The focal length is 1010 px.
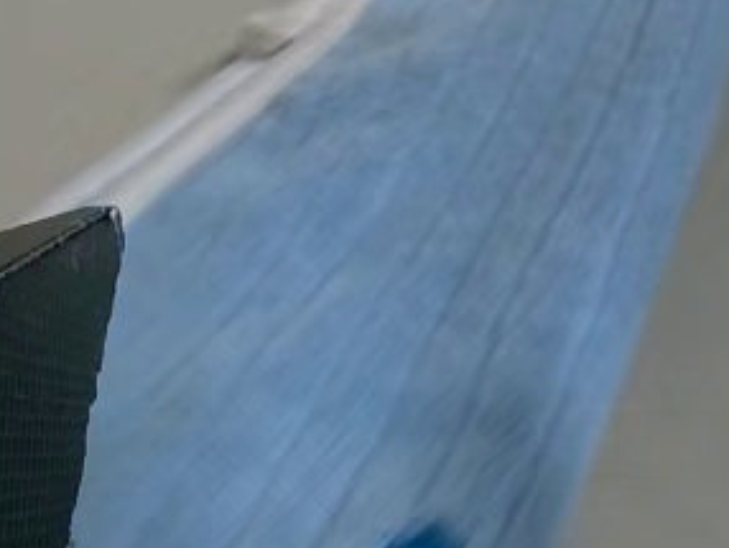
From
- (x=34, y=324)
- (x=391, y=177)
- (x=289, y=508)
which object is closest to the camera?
(x=34, y=324)

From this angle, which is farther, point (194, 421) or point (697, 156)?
point (697, 156)

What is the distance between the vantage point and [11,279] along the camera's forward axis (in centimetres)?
7.8

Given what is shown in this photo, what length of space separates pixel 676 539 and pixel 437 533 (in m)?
0.035

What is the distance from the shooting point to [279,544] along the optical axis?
5.20 inches

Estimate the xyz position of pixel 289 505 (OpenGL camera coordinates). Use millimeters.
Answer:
(-10, -30, -136)

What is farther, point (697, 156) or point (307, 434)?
point (697, 156)

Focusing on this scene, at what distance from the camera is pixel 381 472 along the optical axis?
0.142 m

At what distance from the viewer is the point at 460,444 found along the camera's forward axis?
5.77 inches

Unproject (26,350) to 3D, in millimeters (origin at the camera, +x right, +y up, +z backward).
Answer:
(-26, -6, -80)

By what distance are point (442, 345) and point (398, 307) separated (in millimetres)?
10

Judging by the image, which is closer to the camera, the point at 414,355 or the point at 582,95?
the point at 414,355

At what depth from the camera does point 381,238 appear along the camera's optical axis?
17.6 centimetres

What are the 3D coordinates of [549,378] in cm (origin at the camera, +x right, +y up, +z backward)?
(2.8, -1.6, -15.7)

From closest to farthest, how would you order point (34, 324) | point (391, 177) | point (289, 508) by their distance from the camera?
1. point (34, 324)
2. point (289, 508)
3. point (391, 177)

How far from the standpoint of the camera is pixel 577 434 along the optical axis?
15.0 centimetres

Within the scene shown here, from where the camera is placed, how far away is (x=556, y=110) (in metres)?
0.209

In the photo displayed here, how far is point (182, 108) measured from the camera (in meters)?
0.206

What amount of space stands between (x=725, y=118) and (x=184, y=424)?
13.7 cm

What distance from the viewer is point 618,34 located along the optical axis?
0.233m

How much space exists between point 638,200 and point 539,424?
0.198ft

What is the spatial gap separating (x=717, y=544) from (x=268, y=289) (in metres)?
0.077

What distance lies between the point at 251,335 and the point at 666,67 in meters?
0.123
